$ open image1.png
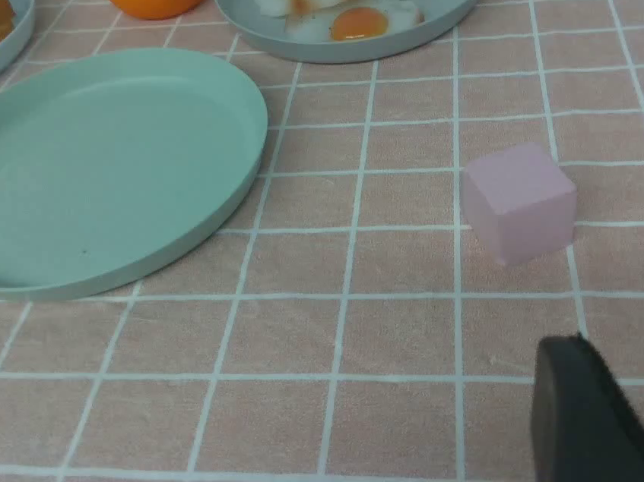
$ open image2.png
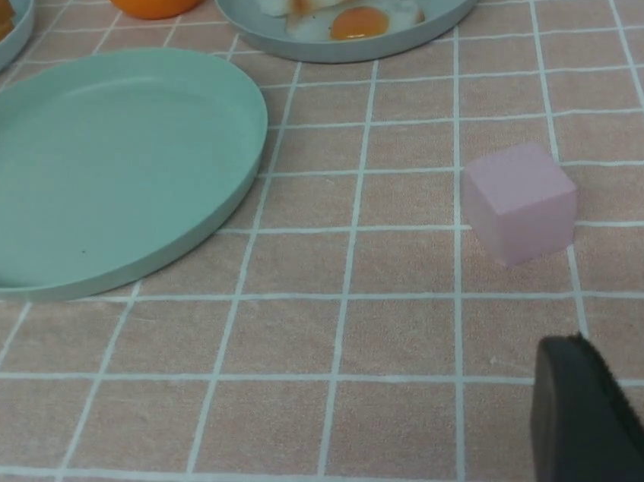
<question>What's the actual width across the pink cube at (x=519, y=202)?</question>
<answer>5.0 cm</answer>
